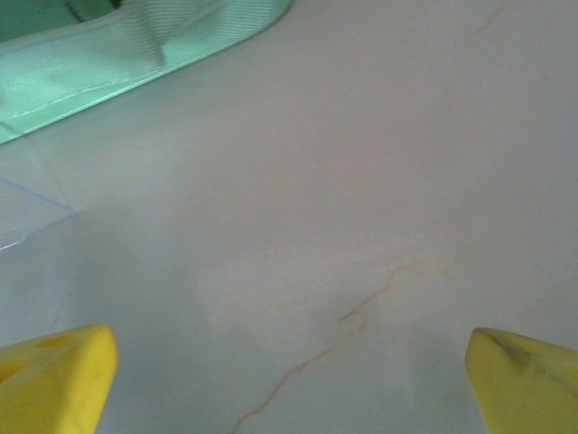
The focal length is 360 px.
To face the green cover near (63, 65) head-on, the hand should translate 0.092 m to the left and 0.063 m up.
